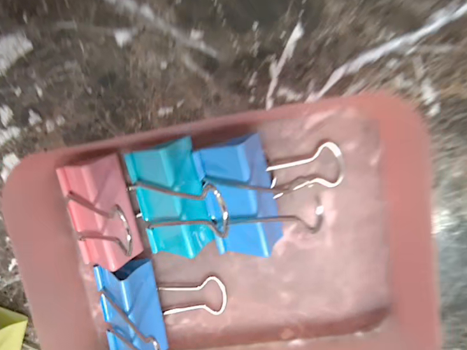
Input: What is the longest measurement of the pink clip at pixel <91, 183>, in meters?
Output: Probably 0.051m.
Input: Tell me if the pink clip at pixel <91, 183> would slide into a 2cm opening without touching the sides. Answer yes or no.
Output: No
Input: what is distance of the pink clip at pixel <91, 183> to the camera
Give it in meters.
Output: About 0.201m from the camera.
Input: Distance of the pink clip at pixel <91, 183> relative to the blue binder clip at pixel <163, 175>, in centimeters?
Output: I'd say 3.5cm.
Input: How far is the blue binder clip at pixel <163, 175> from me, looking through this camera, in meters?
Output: The camera is 0.193m from the blue binder clip at pixel <163, 175>.
